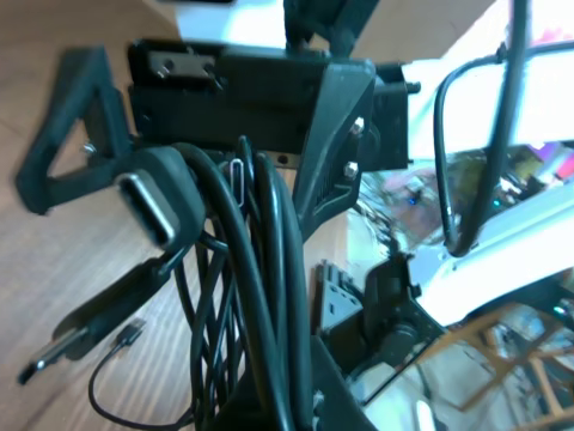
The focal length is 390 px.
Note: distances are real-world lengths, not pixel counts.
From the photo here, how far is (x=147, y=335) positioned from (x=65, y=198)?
0.776 feet

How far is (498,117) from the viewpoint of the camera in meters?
0.230

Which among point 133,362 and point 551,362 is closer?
point 133,362

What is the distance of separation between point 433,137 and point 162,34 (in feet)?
2.086

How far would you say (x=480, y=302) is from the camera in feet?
1.120

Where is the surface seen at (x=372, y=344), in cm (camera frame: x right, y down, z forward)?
(8.5, 12.8, 38.3)

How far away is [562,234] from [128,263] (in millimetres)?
385

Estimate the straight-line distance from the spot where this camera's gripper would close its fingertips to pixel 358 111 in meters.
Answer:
0.097

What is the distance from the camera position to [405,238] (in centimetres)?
269.0

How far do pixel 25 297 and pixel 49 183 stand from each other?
22.2 centimetres

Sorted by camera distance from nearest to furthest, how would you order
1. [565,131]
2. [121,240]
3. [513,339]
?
[565,131] < [121,240] < [513,339]

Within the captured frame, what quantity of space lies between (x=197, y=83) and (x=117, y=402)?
0.853 ft

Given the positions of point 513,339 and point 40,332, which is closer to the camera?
point 40,332

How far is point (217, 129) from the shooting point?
0.648 feet

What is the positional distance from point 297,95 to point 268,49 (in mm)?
26

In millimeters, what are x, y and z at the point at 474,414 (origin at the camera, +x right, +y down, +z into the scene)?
(951, 1011, 1926)

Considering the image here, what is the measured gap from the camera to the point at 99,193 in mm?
420

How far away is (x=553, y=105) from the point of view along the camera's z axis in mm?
235

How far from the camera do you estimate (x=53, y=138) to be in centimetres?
14.5

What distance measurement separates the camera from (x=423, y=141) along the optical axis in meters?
0.253

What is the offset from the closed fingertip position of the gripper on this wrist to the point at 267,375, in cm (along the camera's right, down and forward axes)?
(-0.5, -0.6, -2.7)

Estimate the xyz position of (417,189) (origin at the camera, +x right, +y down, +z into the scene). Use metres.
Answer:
(0.889, -0.174, 2.607)

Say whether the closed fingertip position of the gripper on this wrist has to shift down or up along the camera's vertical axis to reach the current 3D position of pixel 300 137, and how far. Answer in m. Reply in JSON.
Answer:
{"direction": "up", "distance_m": 0.073}

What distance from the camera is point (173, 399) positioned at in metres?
0.336

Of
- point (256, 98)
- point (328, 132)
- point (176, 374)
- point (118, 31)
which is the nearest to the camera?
point (328, 132)

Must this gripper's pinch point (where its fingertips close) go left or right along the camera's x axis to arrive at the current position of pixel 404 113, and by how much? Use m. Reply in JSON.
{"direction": "right", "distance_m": 0.073}
